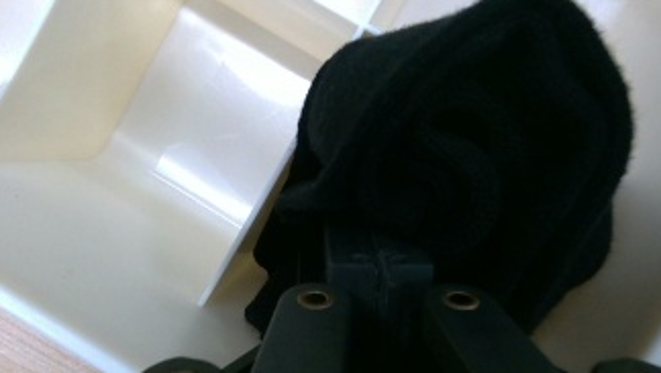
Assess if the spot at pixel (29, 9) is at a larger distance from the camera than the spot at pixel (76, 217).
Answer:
Yes
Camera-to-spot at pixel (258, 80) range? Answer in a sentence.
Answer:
The picture puts the spot at pixel (258, 80) at a depth of 134 mm.
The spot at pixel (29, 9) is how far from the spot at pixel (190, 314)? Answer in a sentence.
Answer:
A straight line from the spot at pixel (190, 314) to the spot at pixel (29, 9) would be 115 mm long.
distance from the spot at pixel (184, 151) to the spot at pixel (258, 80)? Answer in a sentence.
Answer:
The distance of the spot at pixel (184, 151) from the spot at pixel (258, 80) is about 31 mm.
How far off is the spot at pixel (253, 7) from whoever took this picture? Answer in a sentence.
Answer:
The spot at pixel (253, 7) is at a depth of 119 mm.
